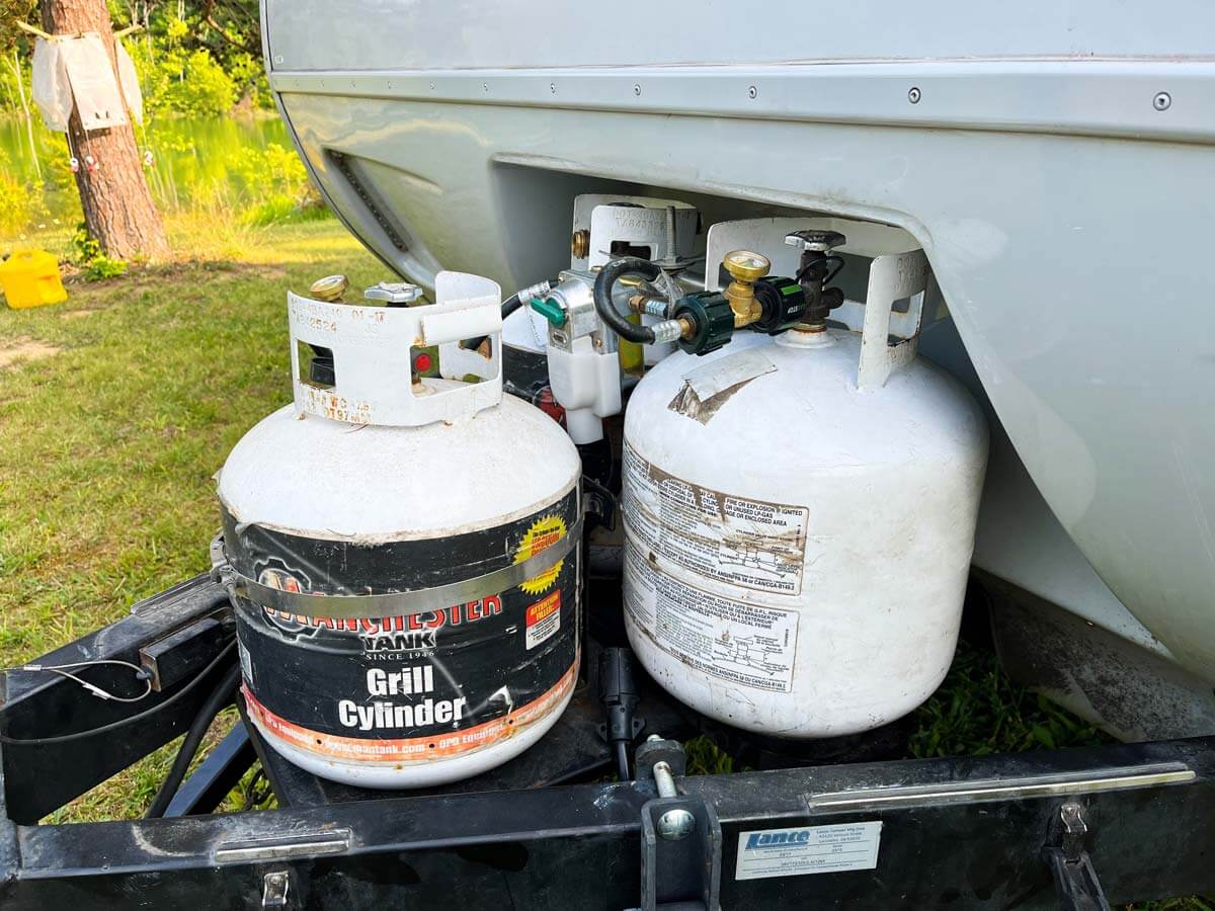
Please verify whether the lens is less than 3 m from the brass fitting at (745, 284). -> Yes
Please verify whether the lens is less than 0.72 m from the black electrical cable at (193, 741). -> No
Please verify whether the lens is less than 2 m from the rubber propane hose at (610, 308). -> Yes
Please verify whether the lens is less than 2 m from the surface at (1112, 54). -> Yes
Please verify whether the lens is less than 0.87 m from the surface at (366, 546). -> No
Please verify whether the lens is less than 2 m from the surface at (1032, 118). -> Yes
